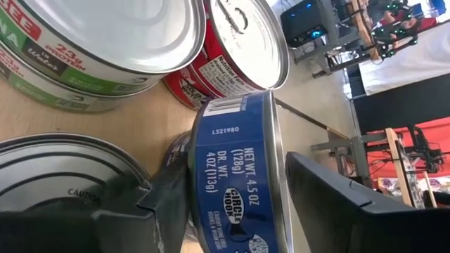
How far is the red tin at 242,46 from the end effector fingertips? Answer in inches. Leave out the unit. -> 3.2
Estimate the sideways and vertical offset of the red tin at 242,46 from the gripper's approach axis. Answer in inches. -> 0.1 to the right, then 2.0 up
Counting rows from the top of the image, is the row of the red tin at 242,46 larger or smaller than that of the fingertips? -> smaller
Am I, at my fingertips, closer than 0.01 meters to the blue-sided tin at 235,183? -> no
